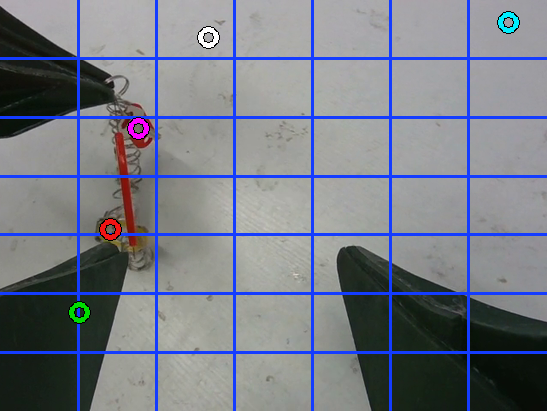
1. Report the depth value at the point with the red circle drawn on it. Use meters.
Its depth is about 0.335m.
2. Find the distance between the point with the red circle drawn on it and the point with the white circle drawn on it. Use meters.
My estimate is 0.222m.
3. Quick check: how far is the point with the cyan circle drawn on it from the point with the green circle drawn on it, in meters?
About 0.403m apart.
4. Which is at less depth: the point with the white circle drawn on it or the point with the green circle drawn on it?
The point with the green circle drawn on it is in front.
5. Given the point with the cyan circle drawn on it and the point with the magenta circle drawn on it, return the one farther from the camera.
Farther: the point with the cyan circle drawn on it
